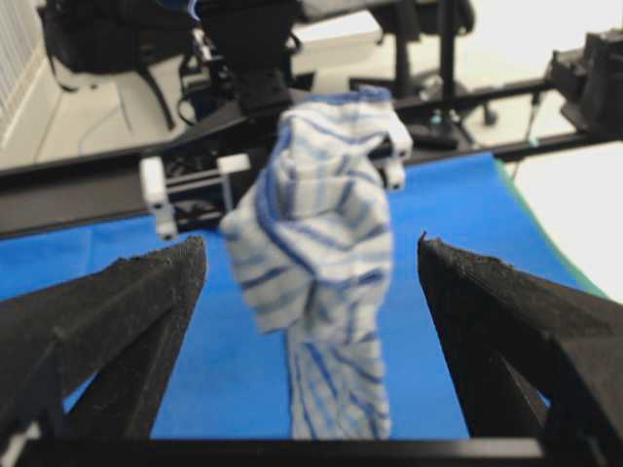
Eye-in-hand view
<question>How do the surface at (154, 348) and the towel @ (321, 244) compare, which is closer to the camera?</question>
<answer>The surface at (154, 348).</answer>
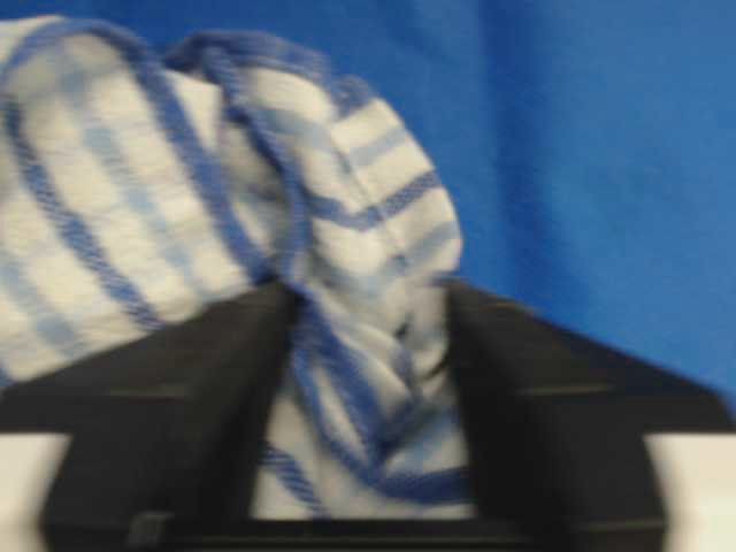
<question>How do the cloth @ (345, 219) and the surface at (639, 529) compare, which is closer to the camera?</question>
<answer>The surface at (639, 529).</answer>
